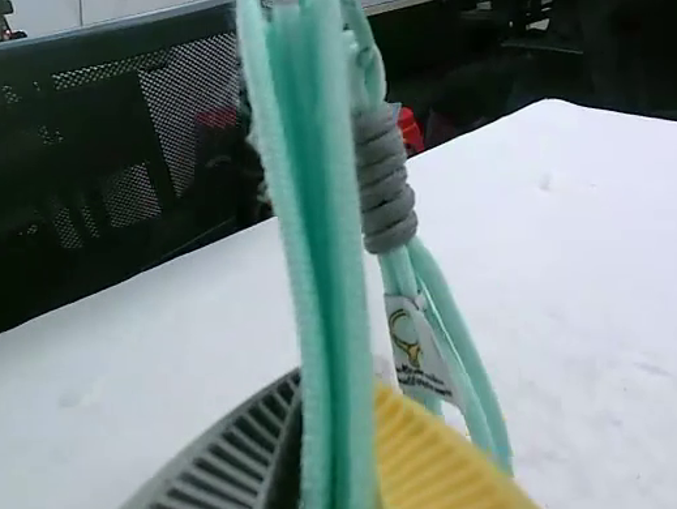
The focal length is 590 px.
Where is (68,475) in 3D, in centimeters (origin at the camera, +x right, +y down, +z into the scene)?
(-14.7, 12.1, 32.7)

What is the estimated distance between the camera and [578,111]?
2.445ft

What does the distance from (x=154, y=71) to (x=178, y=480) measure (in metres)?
0.484

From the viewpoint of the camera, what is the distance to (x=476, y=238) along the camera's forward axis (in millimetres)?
492

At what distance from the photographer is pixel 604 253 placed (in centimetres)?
43.8

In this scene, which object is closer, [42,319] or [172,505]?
[172,505]

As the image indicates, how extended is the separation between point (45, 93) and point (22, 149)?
0.053 meters

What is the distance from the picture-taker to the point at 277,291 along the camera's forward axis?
0.465 meters

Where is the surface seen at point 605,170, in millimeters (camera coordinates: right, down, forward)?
(264, -83, 574)

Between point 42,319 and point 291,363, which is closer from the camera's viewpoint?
point 291,363

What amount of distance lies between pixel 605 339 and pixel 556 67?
3.931 ft

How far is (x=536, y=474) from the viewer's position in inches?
10.81

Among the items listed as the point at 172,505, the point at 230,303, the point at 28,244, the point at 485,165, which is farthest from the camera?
the point at 485,165

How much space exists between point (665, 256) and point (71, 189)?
492 mm

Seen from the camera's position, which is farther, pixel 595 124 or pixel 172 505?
pixel 595 124

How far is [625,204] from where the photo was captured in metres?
0.503

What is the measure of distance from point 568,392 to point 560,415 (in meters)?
0.019

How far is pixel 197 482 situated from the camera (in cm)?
9.6

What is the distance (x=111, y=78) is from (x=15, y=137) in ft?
0.287

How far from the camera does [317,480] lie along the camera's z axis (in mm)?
101

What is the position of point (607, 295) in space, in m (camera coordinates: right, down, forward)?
(0.181, 0.028, 0.391)

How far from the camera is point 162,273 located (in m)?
0.522

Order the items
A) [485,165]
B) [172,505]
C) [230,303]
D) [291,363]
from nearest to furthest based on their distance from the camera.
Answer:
[172,505] < [291,363] < [230,303] < [485,165]
